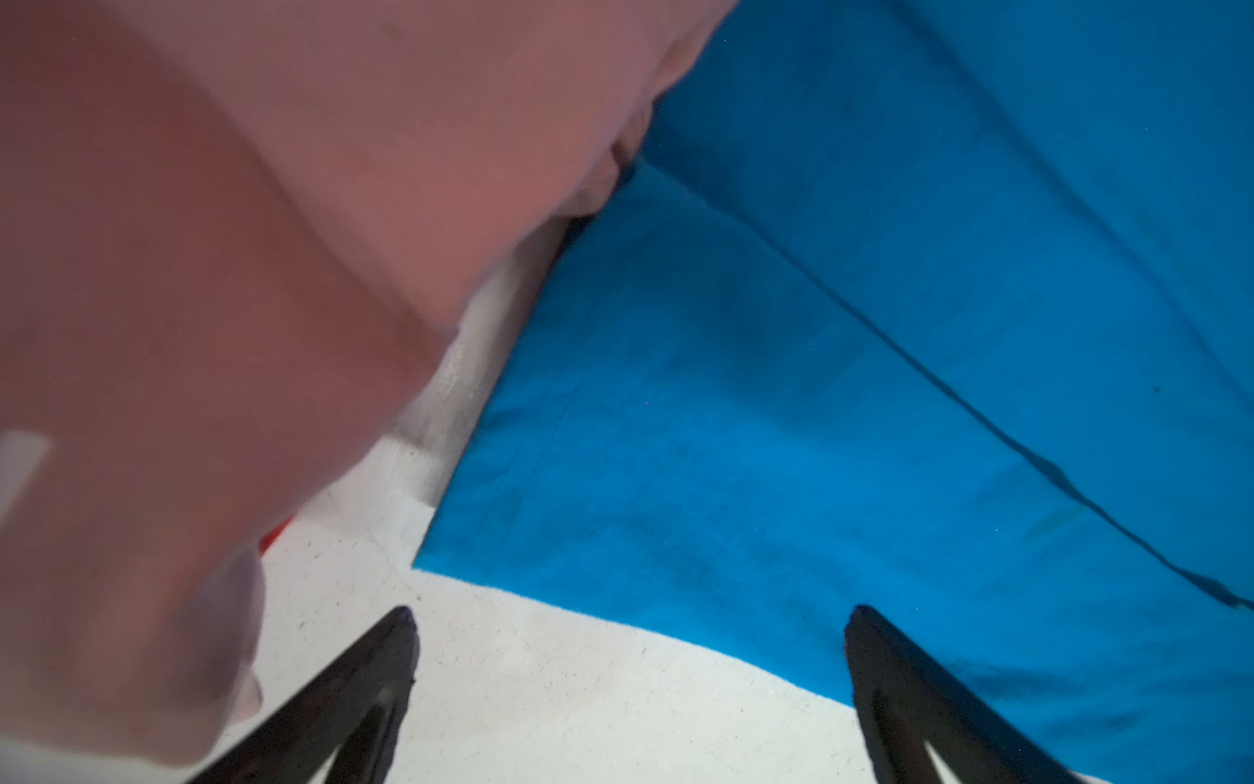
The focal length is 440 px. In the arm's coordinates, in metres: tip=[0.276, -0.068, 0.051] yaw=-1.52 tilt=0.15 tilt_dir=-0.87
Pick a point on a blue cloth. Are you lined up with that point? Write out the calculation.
Blue cloth: at (872, 374)
Going straight down, the gripper lands at: (608, 517)
Gap right in the picture: about 0.075 m
Gap up in the picture: about 0.039 m
Picture right, in the arm's axes = (cos(yaw), sin(yaw)) = (cos(-1.52), sin(-1.52)) = (0.051, -0.999)
Picture up, in the arm's axes = (-sin(yaw), cos(yaw)) = (0.999, 0.051)
Move = gap right * picture right + gap up * picture up = 0.075 * (0.051, -0.999) + 0.039 * (0.999, 0.051) = (0.043, -0.073) m
New position = tip + move = (0.276, -0.068) + (0.043, -0.073) = (0.319, -0.141) m
Length of the move = sqrt(0.043^2 + (-0.073)^2) = 0.085 m
Lined up (within 0.02 m)? 0.085 >= 0.02, so no
